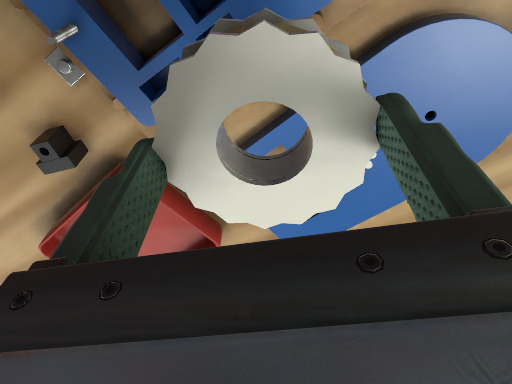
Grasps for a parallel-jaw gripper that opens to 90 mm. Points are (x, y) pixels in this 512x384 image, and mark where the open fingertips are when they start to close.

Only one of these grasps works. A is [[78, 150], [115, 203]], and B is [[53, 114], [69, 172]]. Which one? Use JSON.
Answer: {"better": "B", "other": "finger_hits_object"}

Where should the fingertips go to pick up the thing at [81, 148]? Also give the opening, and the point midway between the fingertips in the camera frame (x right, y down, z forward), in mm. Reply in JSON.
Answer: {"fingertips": [[30, 121], [93, 167]], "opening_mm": 57, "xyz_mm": [-161, -38, 278]}

